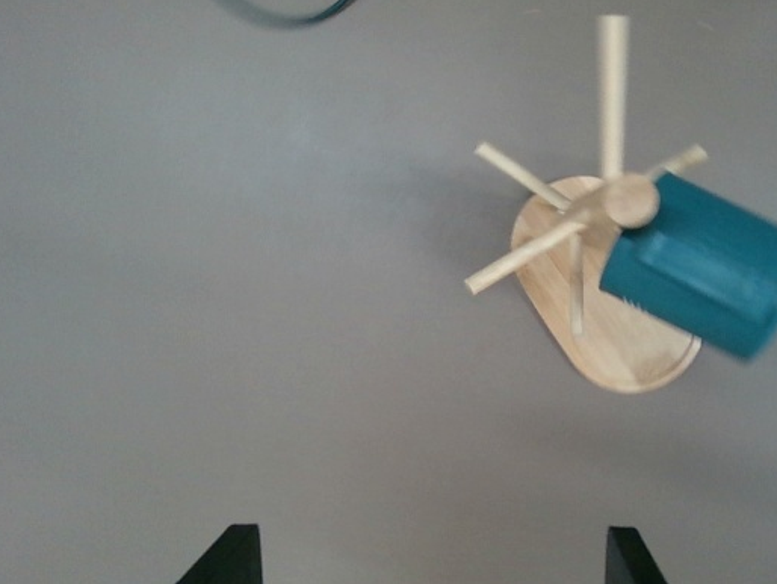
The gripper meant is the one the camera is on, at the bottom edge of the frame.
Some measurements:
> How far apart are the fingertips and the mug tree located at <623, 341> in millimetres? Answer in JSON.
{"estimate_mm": 429}
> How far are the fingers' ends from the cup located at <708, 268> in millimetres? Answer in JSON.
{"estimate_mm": 209}
